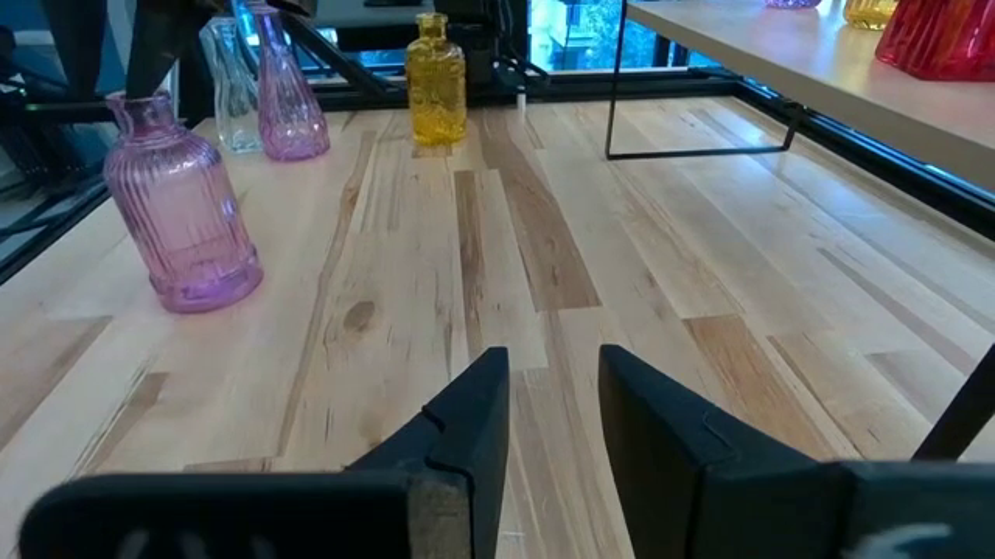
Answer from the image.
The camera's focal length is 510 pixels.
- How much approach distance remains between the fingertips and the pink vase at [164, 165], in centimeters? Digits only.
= 18.6
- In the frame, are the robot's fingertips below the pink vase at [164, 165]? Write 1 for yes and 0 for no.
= 1
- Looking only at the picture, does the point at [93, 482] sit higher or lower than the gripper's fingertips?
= lower
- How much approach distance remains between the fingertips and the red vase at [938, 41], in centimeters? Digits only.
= 14.0
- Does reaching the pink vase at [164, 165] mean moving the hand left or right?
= left
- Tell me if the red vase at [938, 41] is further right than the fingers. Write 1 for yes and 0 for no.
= 1
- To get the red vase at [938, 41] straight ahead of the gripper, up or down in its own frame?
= up
